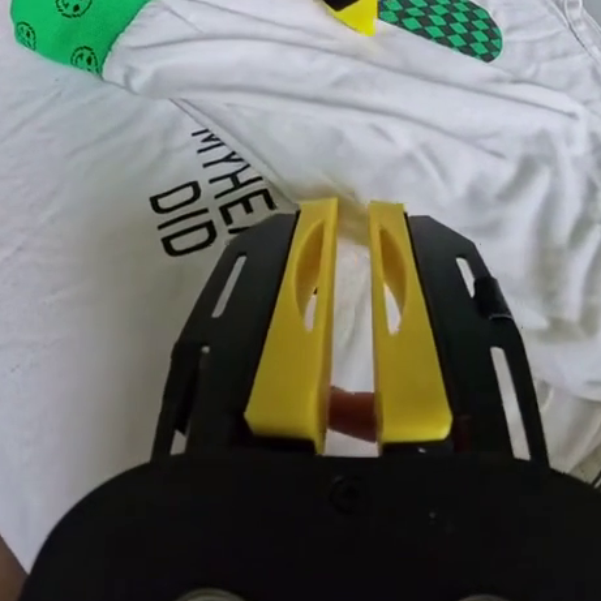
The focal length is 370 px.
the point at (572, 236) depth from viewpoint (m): 0.193
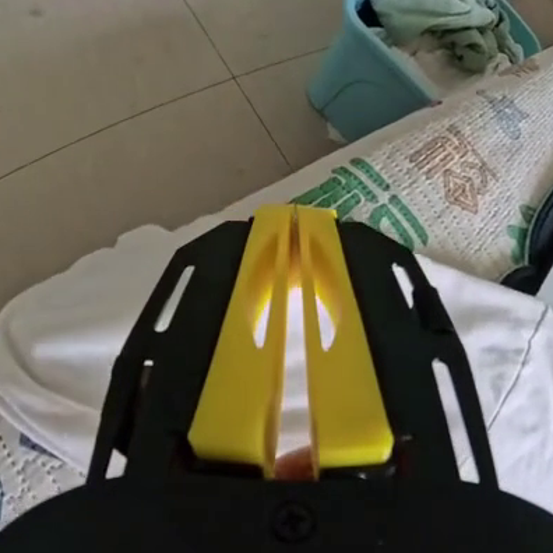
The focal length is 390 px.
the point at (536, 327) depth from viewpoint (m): 0.283
